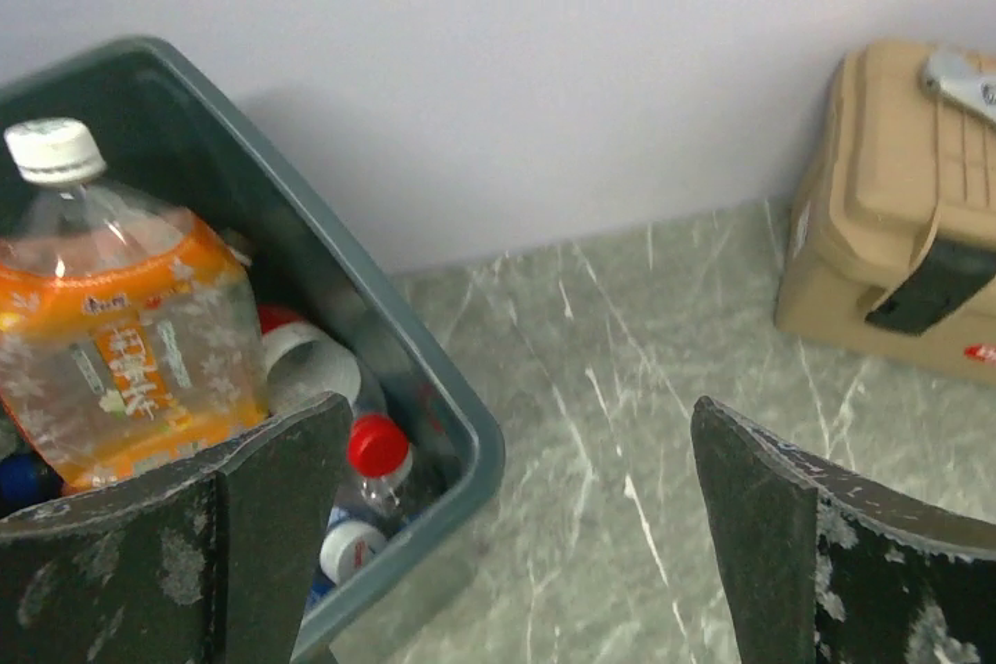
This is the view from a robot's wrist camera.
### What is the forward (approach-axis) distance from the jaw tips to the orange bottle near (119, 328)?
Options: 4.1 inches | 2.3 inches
4.1 inches

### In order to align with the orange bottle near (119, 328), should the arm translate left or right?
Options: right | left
left

